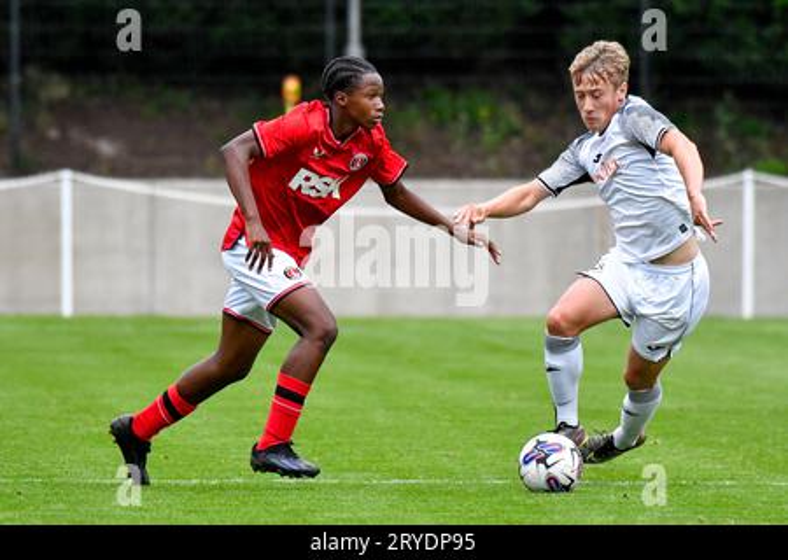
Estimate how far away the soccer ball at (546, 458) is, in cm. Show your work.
Edge pixels: (518, 461), (582, 461)
Physical span: about 30.7 cm
Span in the image = 582 - 518 = 64 px
Focal length: about 3560 px
Depth = focal length * physical span / span in the image = 3560 * 30.7 / 64 = 1707.7 cm
